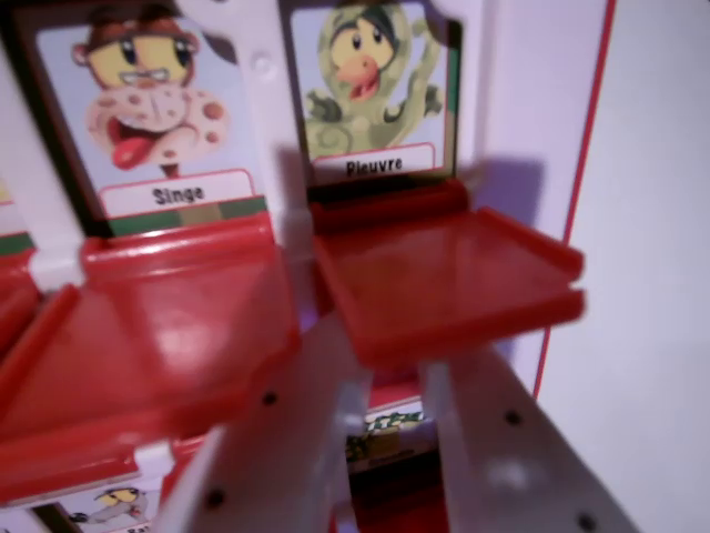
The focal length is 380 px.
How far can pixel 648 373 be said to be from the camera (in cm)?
13.5

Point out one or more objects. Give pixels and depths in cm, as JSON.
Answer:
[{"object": "lower-row card", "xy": [382, 426], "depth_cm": 9.6}]

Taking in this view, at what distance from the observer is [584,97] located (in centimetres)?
5.9

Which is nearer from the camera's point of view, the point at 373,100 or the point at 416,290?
the point at 416,290

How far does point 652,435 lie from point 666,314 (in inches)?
1.70

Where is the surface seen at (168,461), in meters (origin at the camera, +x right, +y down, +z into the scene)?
(-0.035, 0.039, 0.071)

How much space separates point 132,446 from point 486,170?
56 mm

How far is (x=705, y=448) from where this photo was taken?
13.7cm

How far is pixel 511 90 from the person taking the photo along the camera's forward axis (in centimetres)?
5.6

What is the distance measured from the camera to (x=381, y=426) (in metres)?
0.096

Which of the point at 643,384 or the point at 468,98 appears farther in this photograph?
the point at 643,384

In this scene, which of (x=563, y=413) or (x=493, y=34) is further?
(x=563, y=413)

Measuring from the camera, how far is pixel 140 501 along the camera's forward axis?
8.6 cm

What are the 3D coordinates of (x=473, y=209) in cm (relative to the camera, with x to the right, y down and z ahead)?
(1.9, -0.7, 6.3)

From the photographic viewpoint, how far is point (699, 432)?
5.35 inches

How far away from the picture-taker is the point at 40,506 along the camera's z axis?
77 millimetres

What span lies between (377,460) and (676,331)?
0.121 metres
